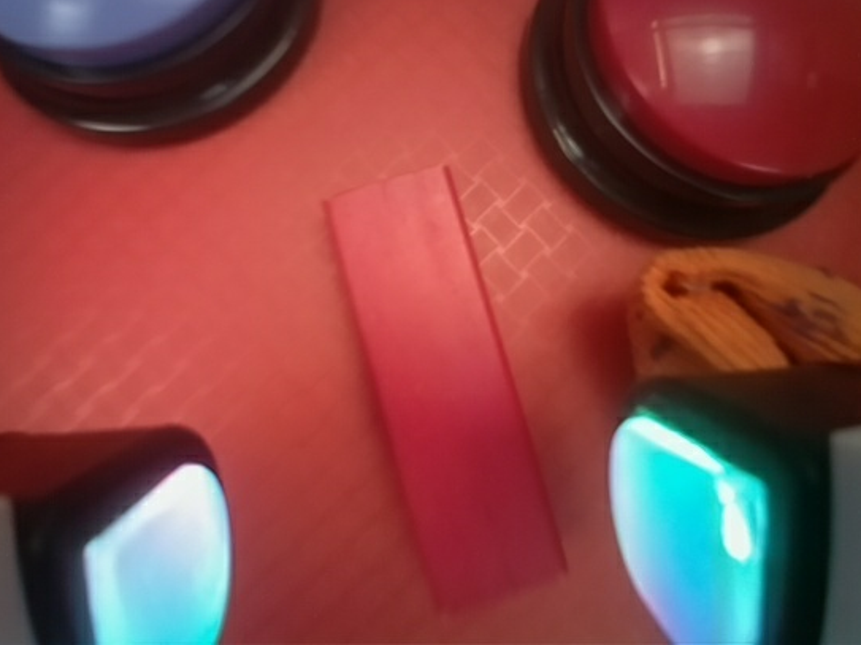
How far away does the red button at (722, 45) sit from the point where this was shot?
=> About 10.4 centimetres.
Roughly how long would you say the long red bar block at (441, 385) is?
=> My estimate is 9.2 centimetres.
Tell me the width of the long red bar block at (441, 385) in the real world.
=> Approximately 2.8 centimetres.
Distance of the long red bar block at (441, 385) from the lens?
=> Roughly 11.1 centimetres from the viewpoint.
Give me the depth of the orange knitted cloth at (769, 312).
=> About 8.9 centimetres from the camera.
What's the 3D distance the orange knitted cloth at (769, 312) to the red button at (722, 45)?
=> Approximately 5.6 centimetres.
